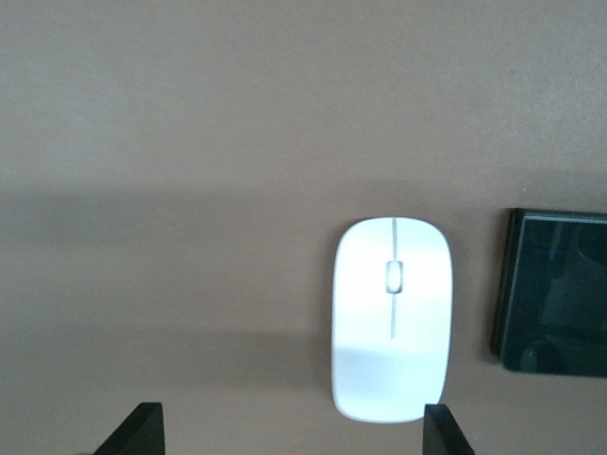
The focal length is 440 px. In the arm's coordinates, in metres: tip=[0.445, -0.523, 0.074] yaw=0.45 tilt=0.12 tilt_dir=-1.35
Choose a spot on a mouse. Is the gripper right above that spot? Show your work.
Mouse: at (391, 318)
Going straight down, the gripper lands at: (306, 345)
Offset right in the image ≈ 0.044 m
Offset up in the image ≈ 0.022 m
Image right, in the arm's axes = (cos(yaw), sin(yaw)) = (cos(0.45), sin(0.45)) = (0.900, 0.435)
Image up, in the arm's axes = (-sin(yaw), cos(yaw)) = (-0.435, 0.900)
Move = offset right × image right + offset up × image up = 0.044 × (0.900, 0.435) + 0.022 × (-0.435, 0.900) = (0.030, 0.039) m
New position = tip + move = (0.445, -0.523) + (0.030, 0.039) = (0.475, -0.484) m
Length of the move = √(0.030² + 0.039²) = 0.049 m
Lined up (within 0.02 m)? 0.049 ≥ 0.02, so no
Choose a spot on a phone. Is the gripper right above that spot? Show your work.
Phone: at (578, 293)
Going straight down, the gripper lands at: (306, 345)
Offset right in the image ≈ 0.139 m
Offset up in the image ≈ 0.032 m
Image right, in the arm's axes = (cos(yaw), sin(yaw)) = (cos(0.45), sin(0.45)) = (0.900, 0.435)
Image up, in the arm's axes = (-sin(yaw), cos(yaw)) = (-0.435, 0.900)
Move = offset right × image right + offset up × image up = 0.139 × (0.900, 0.435) + 0.032 × (-0.435, 0.900) = (0.111, 0.089) m
New position = tip + move = (0.445, -0.523) + (0.111, 0.089) = (0.556, -0.434) m
Length of the move = √(0.111² + 0.089²) = 0.142 m
Lined up (within 0.02 m)? 0.142 ≥ 0.02, so no
